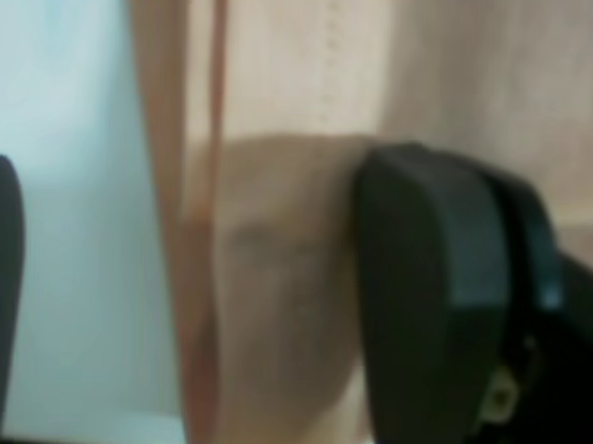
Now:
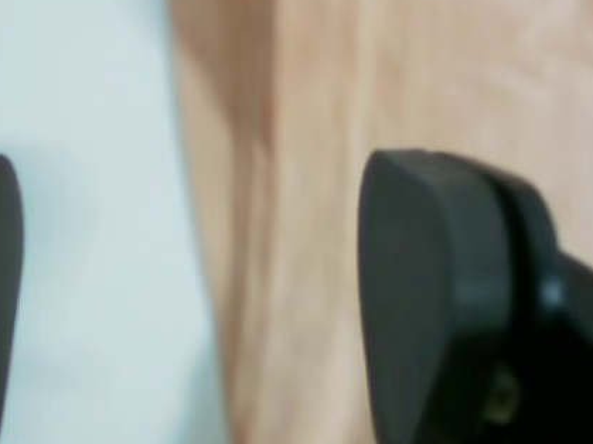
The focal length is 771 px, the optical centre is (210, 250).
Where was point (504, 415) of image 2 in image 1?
on the gripper
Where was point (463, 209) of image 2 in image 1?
on the gripper
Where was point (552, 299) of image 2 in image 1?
on the gripper
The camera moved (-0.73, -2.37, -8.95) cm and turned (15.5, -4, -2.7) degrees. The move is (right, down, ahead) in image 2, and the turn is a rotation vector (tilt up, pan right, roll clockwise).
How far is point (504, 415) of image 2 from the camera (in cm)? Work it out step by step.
Same point in image 1: it moves with the camera, so can't triangulate
Estimated depth ≈ 8.4 cm
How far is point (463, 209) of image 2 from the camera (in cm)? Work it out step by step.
Same point in image 1: it moves with the camera, so can't triangulate
Estimated depth ≈ 8.2 cm
